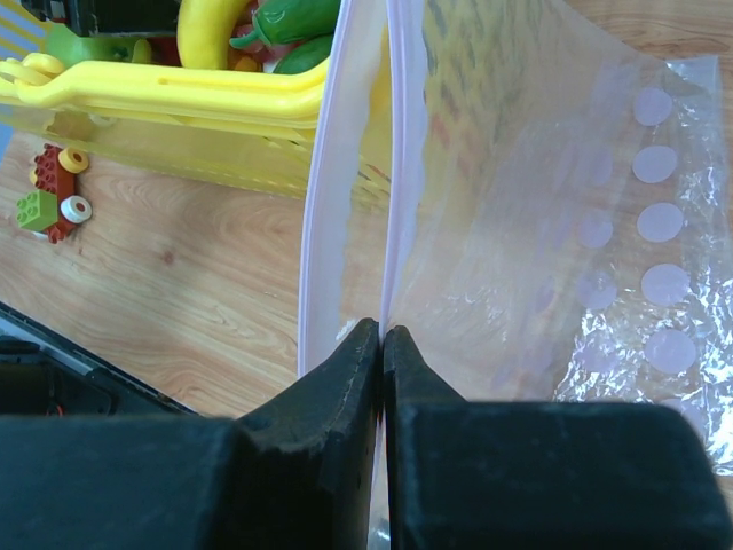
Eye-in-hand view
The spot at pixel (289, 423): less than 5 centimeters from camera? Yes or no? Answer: no
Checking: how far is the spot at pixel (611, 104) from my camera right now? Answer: roughly 32.1 centimeters
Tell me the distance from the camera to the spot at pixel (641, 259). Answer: roughly 30.3 centimeters
